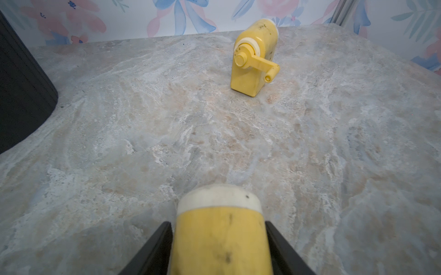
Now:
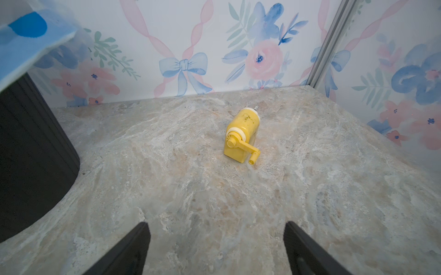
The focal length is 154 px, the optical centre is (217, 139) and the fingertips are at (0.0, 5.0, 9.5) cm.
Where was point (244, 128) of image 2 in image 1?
[258, 39]
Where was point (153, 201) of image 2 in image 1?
[144, 134]
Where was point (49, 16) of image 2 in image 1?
out of view
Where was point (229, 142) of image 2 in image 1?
[238, 58]
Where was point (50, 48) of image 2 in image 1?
out of view
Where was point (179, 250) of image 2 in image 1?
[175, 183]
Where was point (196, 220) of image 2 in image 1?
[196, 153]
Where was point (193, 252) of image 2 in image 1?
[193, 185]
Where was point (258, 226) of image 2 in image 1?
[275, 160]
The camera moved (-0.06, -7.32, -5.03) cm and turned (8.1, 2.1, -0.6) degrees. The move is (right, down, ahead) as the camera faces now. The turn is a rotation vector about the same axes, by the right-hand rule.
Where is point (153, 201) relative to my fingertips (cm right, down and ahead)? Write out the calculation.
Same point in image 1: (144, 134)
Lens distortion: small, but non-square pixels can throw off triangulation
Estimated depth ≈ 24.9 cm
Right of the camera ≈ -10.4 cm
Down from the camera ≈ 9.3 cm
From the fingertips = (right, down, depth) - fingertips = (-10.4, 9.3, 24.9) - (0.0, 5.0, 9.5) = (-10.4, 4.3, 15.4) cm
If I closed now, would that point be between the fingertips? no
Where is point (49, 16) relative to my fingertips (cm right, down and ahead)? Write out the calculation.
Same point in image 1: out of view, so can't triangulate
Estimated depth ≈ 16.3 cm
Right of the camera ≈ -17.7 cm
Down from the camera ≈ -12.3 cm
From the fingertips = (right, down, depth) - fingertips = (-17.7, -12.3, 16.3) - (0.0, 5.0, 9.5) = (-17.7, -17.3, 6.8) cm
If I closed now, would that point be between the fingertips? no
